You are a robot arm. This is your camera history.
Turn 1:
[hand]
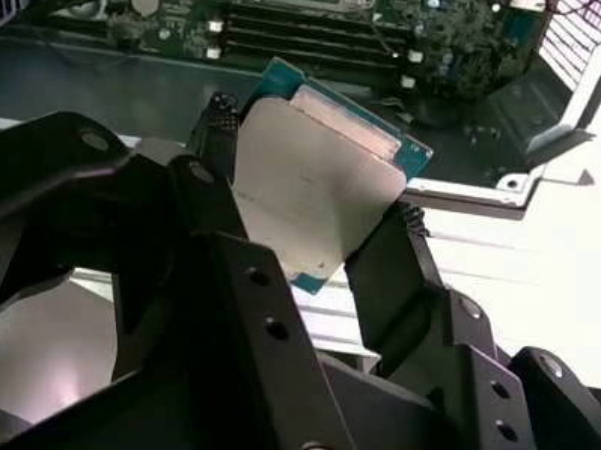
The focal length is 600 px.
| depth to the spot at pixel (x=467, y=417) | 9 centimeters |
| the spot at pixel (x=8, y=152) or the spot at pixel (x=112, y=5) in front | the spot at pixel (x=8, y=152) |
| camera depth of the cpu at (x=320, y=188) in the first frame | 15 centimeters |
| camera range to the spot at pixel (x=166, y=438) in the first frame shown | 7 centimeters |
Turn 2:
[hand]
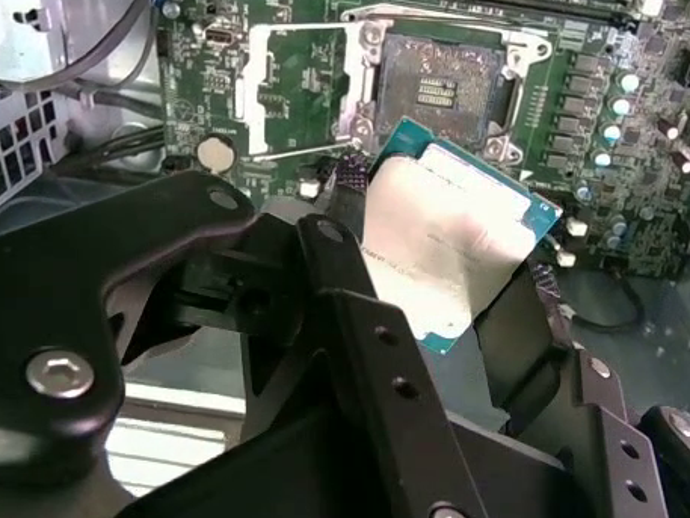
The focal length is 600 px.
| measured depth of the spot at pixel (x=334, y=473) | 7 centimeters |
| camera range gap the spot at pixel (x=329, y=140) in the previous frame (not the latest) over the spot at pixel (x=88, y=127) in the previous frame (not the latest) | 4 centimeters |
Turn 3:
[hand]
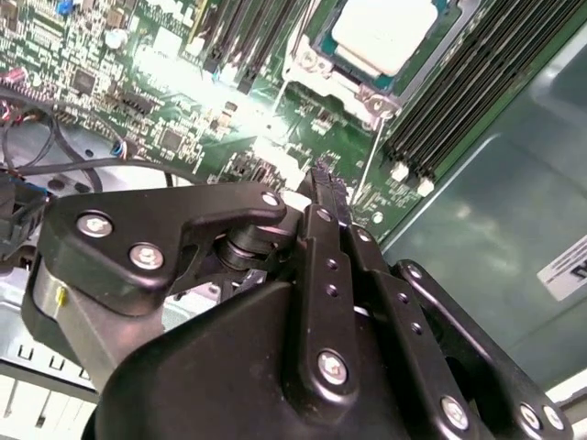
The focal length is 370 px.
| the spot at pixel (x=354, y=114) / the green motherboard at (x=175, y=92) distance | 11 centimeters |
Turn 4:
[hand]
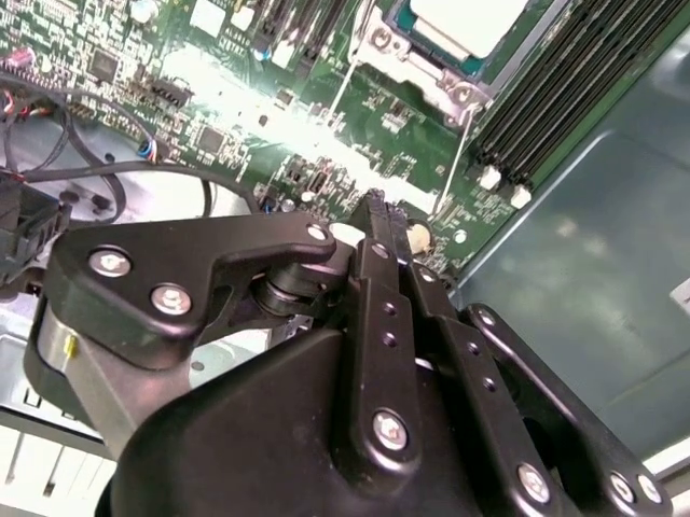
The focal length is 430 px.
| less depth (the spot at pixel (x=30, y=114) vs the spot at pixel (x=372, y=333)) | the spot at pixel (x=372, y=333) |
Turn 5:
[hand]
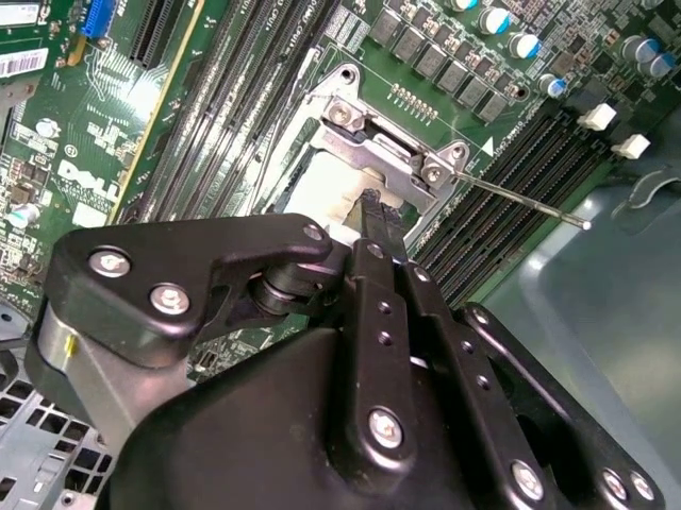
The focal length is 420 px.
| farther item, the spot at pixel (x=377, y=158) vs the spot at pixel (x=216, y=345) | the spot at pixel (x=216, y=345) |
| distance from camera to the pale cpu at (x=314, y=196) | 18 centimeters |
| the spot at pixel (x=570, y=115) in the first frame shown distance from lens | 34 centimeters |
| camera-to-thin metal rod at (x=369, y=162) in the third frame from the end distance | 24 centimeters |
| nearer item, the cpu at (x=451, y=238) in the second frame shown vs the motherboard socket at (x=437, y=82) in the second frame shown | the cpu |
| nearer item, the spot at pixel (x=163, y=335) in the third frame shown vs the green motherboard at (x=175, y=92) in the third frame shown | the spot at pixel (x=163, y=335) in the third frame shown |
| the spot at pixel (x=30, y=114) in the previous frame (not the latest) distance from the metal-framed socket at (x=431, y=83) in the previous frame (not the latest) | 20 centimeters |
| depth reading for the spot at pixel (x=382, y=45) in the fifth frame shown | 15 centimeters |
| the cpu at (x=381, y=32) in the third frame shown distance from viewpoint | 19 centimeters |
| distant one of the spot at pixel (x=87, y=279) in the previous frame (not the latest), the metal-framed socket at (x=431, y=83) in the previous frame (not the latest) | the metal-framed socket at (x=431, y=83) in the previous frame (not the latest) |
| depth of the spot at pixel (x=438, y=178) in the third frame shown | 24 centimeters |
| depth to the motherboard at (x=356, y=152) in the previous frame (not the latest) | 22 centimeters |
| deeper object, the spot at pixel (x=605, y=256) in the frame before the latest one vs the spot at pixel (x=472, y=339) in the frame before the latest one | the spot at pixel (x=605, y=256) in the frame before the latest one |
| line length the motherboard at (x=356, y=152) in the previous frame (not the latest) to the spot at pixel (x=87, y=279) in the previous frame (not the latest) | 18 centimeters |
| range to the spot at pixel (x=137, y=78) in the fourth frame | 21 centimeters |
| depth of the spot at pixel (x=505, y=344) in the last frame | 11 centimeters |
